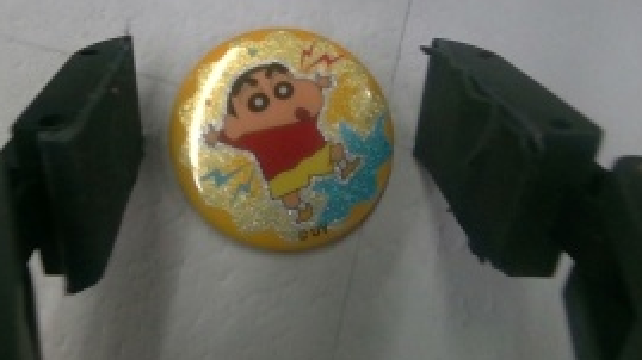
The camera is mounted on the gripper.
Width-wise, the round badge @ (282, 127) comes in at 4.3 cm.
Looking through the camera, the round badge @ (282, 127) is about 10.0 cm away.
